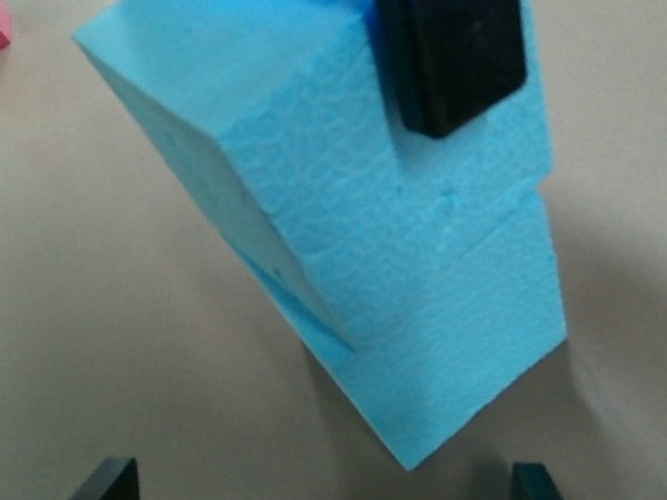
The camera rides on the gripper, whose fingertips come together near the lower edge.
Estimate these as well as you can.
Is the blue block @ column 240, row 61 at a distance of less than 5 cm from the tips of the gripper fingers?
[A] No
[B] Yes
[A] No
